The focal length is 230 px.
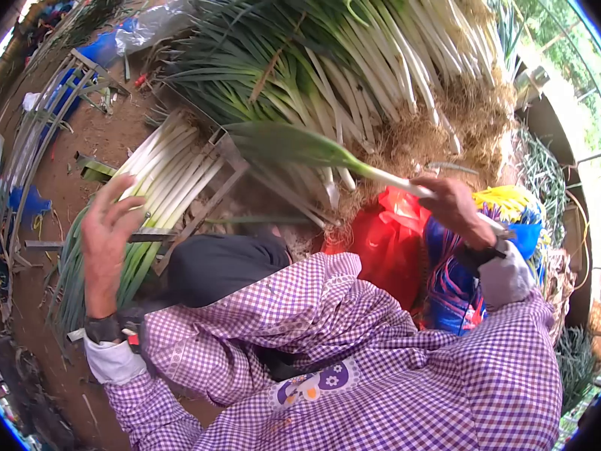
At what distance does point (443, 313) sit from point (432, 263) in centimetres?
19.9

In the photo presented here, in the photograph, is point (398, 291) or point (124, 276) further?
point (398, 291)

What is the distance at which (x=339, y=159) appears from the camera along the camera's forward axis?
0.49 m

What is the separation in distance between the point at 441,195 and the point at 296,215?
0.55 m

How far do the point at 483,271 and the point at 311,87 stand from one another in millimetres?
602

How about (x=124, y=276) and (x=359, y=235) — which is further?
(x=359, y=235)

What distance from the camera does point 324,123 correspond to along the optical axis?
57.9 centimetres

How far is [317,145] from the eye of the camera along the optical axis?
0.50 m

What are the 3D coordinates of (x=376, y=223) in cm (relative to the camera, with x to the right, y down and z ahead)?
(25.6, -0.7, 75.4)

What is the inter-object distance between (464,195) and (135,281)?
2.683ft

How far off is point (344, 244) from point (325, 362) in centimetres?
45.0

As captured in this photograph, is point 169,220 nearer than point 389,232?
Yes

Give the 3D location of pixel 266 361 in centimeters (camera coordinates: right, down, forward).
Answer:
(-6.3, 25.3, 37.4)

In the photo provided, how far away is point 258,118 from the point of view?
0.67 metres

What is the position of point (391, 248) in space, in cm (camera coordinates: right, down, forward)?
(30.8, 7.8, 73.9)

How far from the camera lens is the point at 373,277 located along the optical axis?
78.8 cm

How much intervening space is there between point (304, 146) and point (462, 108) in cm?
42.1

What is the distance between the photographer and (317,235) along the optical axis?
2.575 feet

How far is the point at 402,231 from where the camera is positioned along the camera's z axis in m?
0.72

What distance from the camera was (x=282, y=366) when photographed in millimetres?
366

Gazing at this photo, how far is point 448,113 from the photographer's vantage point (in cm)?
44.2
